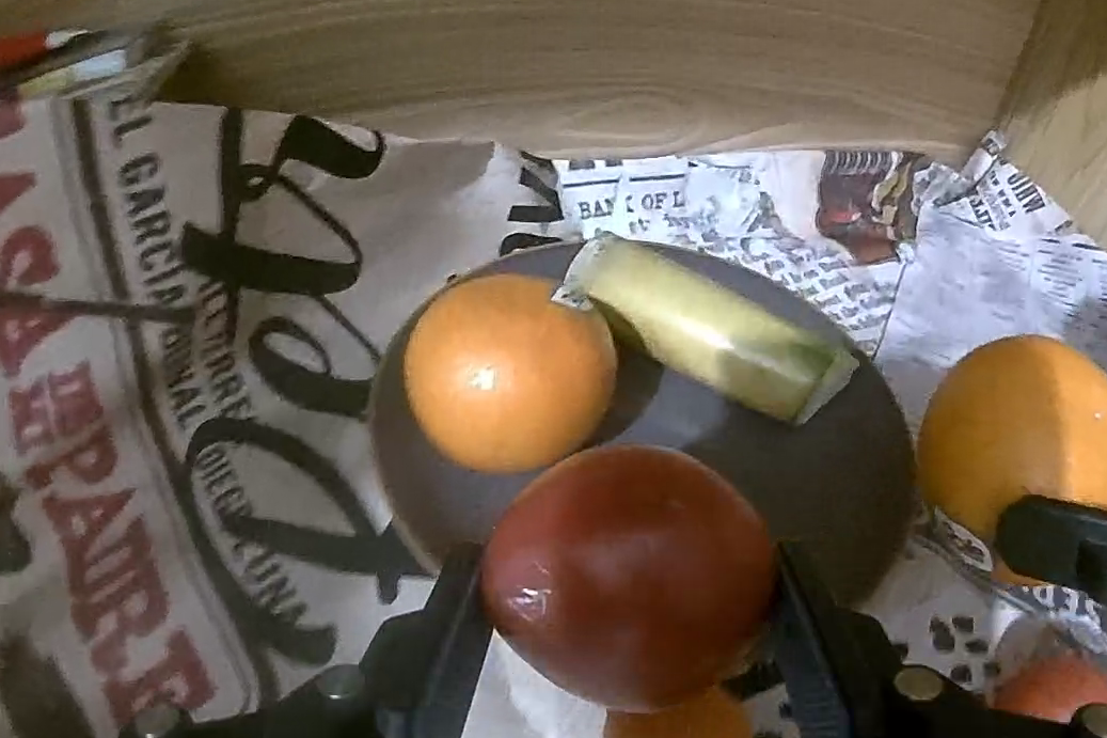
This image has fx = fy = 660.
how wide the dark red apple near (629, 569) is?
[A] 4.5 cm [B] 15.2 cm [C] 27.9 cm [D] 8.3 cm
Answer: A
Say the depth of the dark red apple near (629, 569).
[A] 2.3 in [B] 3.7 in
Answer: B
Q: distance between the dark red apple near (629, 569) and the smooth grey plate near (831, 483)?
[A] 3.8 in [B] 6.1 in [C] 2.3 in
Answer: B
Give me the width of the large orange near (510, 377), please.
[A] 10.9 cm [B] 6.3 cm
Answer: B
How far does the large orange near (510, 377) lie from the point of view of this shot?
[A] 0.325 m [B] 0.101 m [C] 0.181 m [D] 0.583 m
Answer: C
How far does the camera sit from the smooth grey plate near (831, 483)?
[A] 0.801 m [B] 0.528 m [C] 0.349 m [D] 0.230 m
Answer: D
